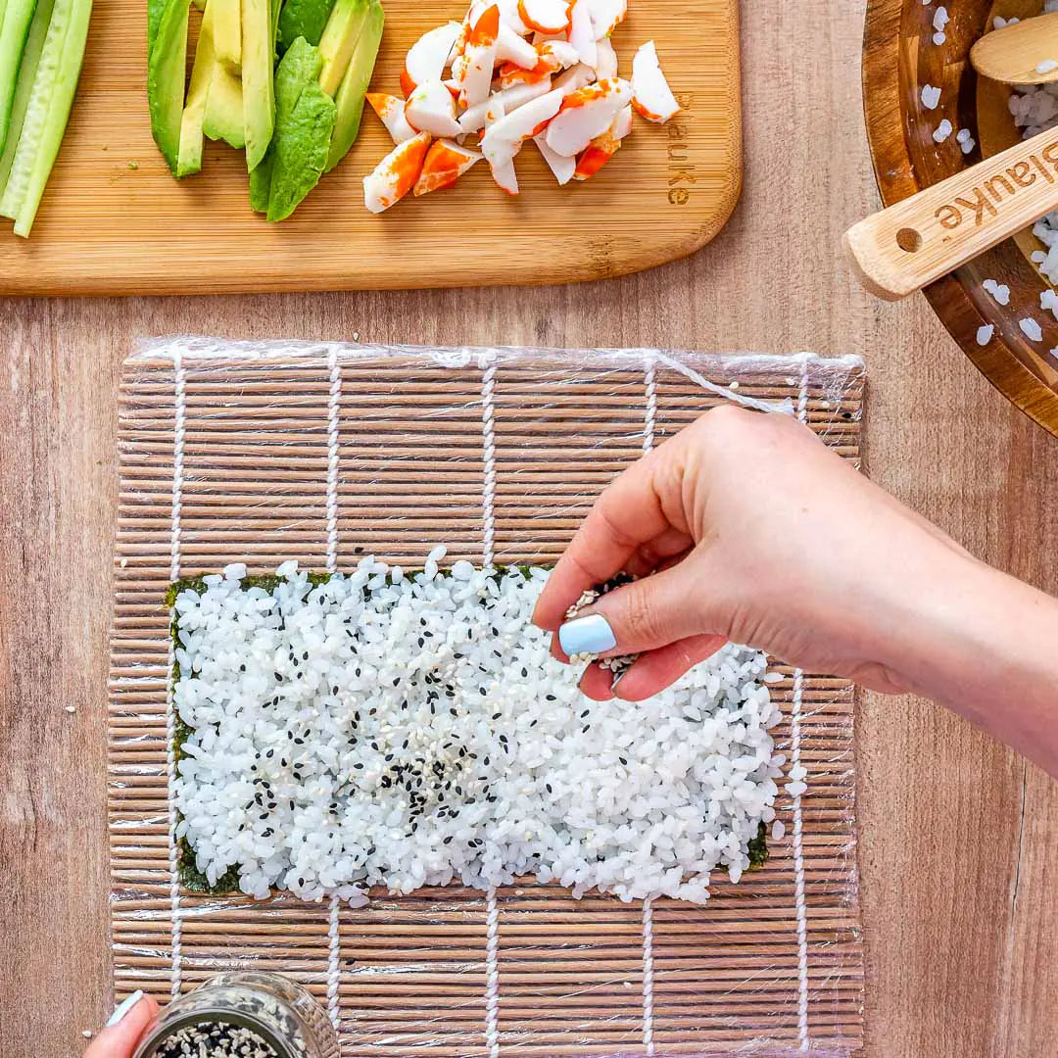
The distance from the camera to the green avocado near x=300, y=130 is 49 centimetres.
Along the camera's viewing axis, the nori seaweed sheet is 49 centimetres out.
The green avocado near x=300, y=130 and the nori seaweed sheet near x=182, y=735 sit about 19 centimetres from each other.
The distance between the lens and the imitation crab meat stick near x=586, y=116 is 49 centimetres.
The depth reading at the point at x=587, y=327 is 51 centimetres.
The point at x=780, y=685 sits 50 centimetres from the camera.
